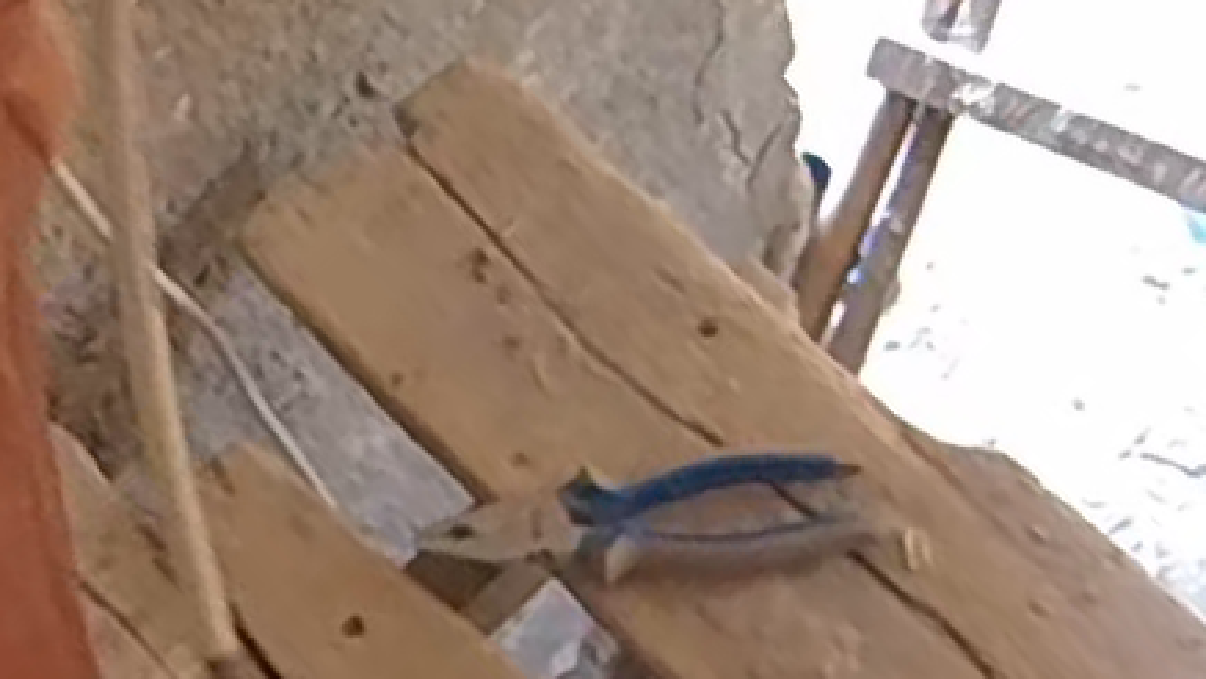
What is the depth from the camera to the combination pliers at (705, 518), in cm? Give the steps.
Opposite edges: (420, 550), (884, 515)
Real size parallel to the image plane ≈ 20.1 cm
Size in pixels = √((884 - 420)² + (550 - 515)²) = 465 px
Focal length ≈ 1760 px
Distance from the camera = focal length · real size / size in pixels = 1760 · 20.1 / 465 = 76.1 cm
